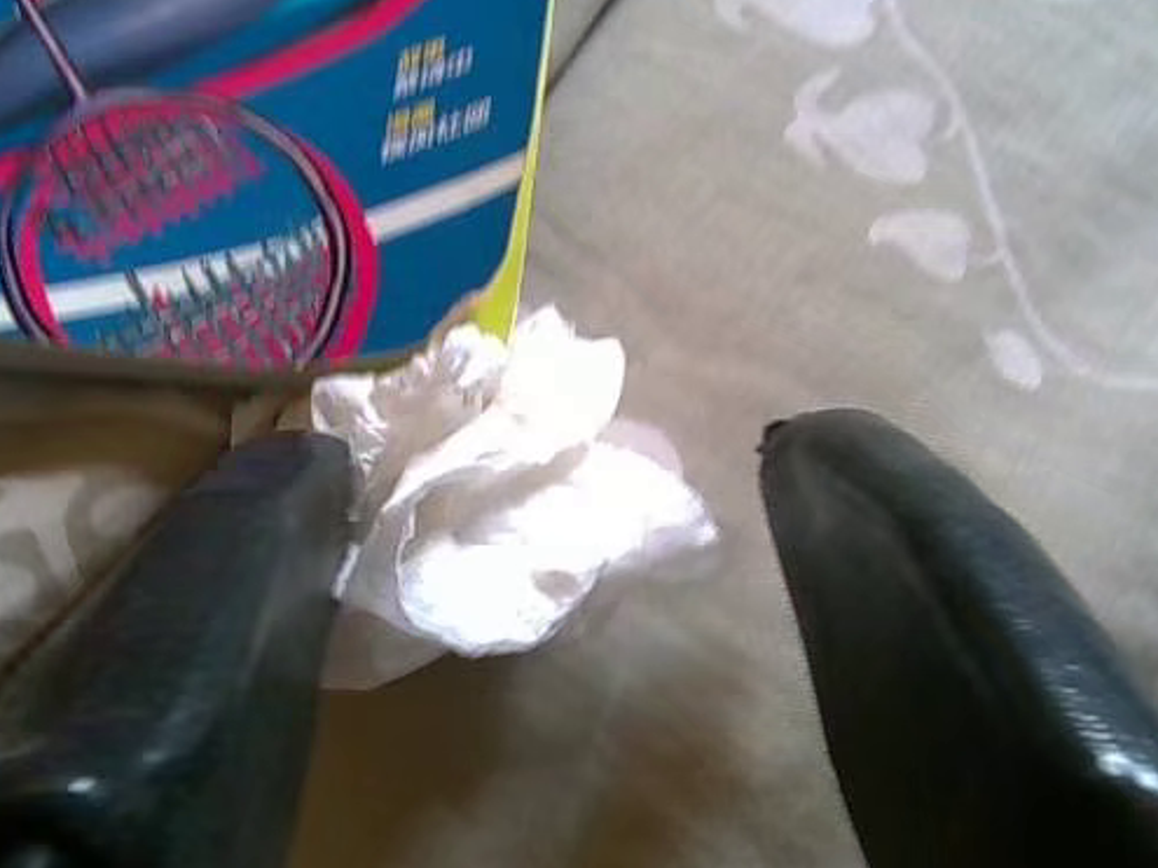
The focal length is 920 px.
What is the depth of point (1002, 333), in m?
0.129
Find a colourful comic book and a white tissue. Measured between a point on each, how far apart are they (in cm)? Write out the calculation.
Colourful comic book: at (193, 118), depth ≈ 11.7 cm
White tissue: at (508, 492), depth ≈ 10.3 cm
Difference in the image plane ≈ 6.2 cm
Depth difference = 11.7 − 10.3 = 1.4 cm
Total distance = √(difference in the image plane² + depth difference²) = √(6.2² + 1.4²) = 6.4 cm
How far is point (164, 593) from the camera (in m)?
0.063
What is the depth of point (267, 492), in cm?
8.4
